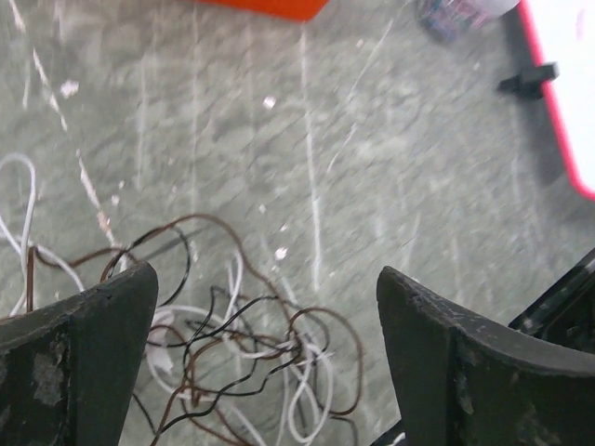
<question>The spot at pixel (x=274, y=411) — depth?
[1] 22.3 cm
[2] 37.7 cm</question>
<answer>[1] 22.3 cm</answer>
<question>Of the two, the spot at pixel (x=134, y=274) and the spot at pixel (x=244, y=412), which one is farther back?
[1] the spot at pixel (x=134, y=274)
[2] the spot at pixel (x=244, y=412)</question>
<answer>[2] the spot at pixel (x=244, y=412)</answer>
<question>Please tell me the depth of the spot at pixel (x=300, y=295) as seen from the camera.
[1] 36.2 cm
[2] 16.3 cm
[3] 24.3 cm
[4] 54.1 cm</question>
<answer>[3] 24.3 cm</answer>
